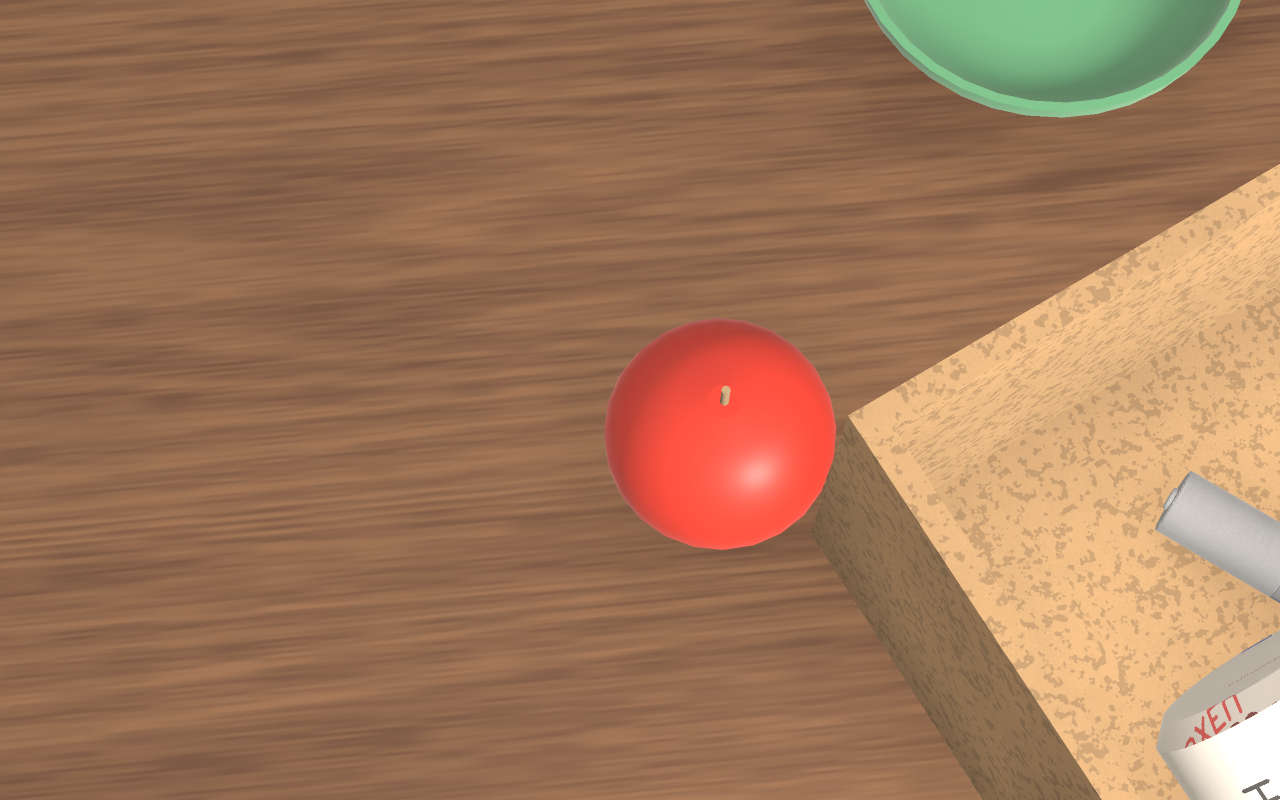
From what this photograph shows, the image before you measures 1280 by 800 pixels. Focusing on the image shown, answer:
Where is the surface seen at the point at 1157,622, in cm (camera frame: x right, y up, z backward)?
(15.7, -6.7, -69.0)

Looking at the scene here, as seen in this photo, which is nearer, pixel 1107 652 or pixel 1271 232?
pixel 1271 232

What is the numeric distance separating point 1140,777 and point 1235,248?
0.161 meters

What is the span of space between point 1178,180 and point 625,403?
20.8 centimetres

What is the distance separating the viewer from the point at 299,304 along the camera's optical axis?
723 millimetres

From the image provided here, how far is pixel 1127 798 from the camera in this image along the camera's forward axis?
557 mm

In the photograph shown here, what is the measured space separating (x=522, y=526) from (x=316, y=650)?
0.073 metres

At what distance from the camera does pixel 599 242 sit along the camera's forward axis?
0.730m

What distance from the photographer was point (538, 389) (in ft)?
2.345

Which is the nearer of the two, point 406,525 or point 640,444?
point 640,444

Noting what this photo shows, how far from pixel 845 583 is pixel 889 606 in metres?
0.039

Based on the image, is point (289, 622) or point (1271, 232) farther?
point (289, 622)

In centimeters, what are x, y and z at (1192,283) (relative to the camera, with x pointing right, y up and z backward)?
(15.6, 3.3, -64.2)

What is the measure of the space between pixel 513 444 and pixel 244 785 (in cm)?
13.1

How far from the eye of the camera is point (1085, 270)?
0.729 m

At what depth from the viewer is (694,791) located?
67.7cm

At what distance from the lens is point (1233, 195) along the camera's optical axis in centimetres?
60.7

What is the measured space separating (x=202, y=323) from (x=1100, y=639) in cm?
29.5

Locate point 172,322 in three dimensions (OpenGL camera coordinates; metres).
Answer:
(-0.148, 0.024, -0.721)

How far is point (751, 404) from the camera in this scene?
0.648 meters

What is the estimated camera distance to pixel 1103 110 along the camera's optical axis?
0.712 meters
